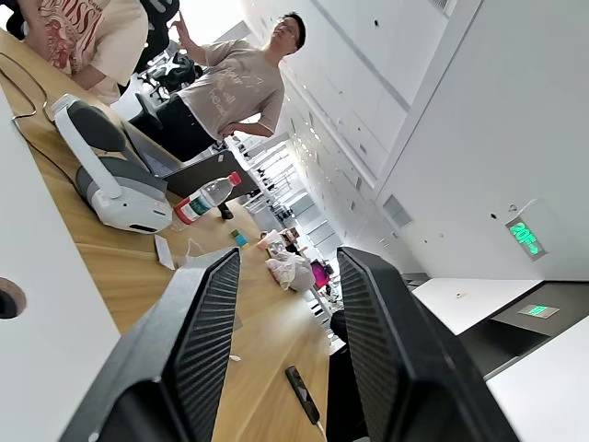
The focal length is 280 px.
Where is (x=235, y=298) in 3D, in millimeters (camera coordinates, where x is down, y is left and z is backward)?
(21, 20, -95)

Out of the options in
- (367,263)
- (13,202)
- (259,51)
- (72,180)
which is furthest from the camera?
(259,51)

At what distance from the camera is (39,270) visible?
32.7cm

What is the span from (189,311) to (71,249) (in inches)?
17.03

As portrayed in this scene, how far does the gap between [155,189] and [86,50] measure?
0.659 meters

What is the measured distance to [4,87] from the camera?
0.461m

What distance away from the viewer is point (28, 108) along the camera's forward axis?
49.2 centimetres

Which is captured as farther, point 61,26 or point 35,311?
point 61,26

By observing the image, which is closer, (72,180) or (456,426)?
(456,426)

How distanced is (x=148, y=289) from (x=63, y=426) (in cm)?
25.6

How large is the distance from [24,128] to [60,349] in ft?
1.263

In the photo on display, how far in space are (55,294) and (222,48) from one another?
1.499 meters

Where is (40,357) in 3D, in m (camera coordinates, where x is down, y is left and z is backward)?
(0.119, 0.248, -0.272)

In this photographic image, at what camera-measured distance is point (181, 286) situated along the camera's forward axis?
0.071 m

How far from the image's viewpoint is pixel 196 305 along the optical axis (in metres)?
0.066

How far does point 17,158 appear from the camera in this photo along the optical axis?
15.69 inches

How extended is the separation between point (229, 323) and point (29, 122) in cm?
62.0

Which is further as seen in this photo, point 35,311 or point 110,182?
point 110,182

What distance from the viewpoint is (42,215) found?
14.91 inches

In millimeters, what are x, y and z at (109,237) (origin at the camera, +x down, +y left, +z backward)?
(0, 317, -485)

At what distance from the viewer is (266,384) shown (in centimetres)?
65.8

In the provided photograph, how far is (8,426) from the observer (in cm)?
21.4

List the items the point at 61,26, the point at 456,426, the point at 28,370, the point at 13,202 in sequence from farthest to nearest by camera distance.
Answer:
the point at 61,26, the point at 13,202, the point at 28,370, the point at 456,426
